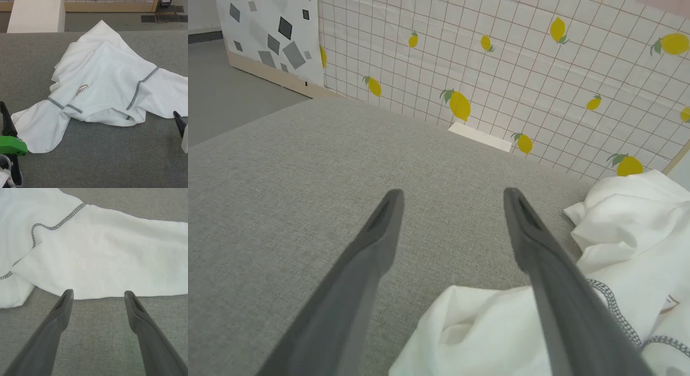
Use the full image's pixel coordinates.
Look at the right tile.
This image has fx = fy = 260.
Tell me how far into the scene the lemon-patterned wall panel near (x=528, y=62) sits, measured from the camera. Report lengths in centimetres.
~71.4 cm
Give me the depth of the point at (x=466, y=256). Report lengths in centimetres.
~21.2 cm
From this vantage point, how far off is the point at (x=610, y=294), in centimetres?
~16.1 cm
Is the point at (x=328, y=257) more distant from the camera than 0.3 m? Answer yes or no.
no
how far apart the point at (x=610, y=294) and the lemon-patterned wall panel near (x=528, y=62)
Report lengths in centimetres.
~71.9 cm
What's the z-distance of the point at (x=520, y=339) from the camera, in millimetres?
~144 mm
